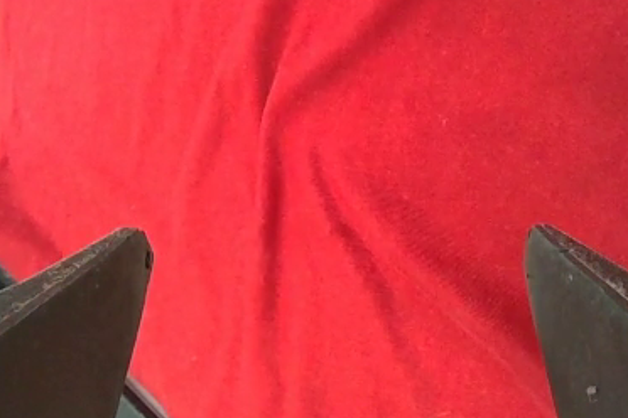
How far do I need to slide sideways to line up with the red cloth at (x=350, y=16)?
right: 0.3 cm
Depth of the red cloth from the viewer?
(1) 26.8 cm
(2) 51.1 cm
(3) 14.1 cm
(4) 97.4 cm
(1)
